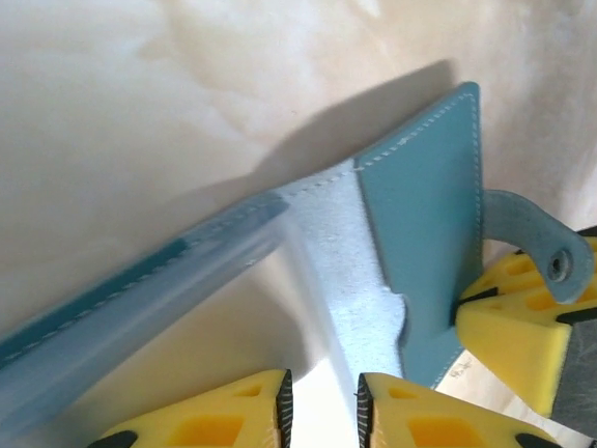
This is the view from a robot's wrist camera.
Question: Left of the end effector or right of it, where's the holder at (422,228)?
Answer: right

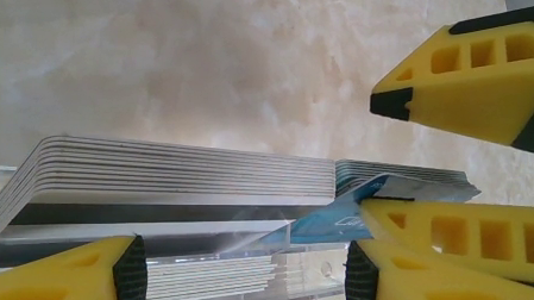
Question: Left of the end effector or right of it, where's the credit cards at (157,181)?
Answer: left

